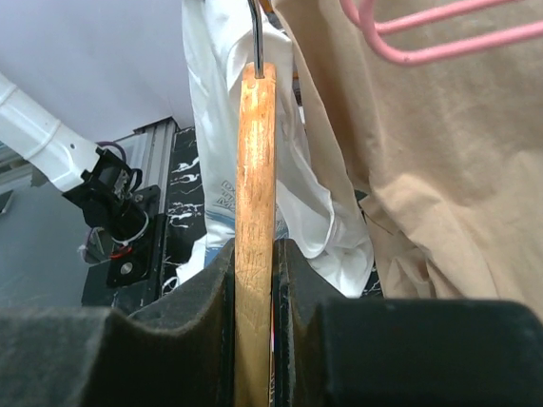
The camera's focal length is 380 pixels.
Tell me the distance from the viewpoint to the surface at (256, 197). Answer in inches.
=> It's 4.1 in away.
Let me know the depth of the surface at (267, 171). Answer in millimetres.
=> The depth is 106 mm.
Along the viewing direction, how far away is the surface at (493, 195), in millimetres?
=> Roughly 317 mm from the viewpoint.
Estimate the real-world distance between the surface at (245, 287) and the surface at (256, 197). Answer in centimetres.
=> Just about 2.6 cm.
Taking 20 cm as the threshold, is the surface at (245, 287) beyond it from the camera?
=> No
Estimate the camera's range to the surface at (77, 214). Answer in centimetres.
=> 71.0 cm.
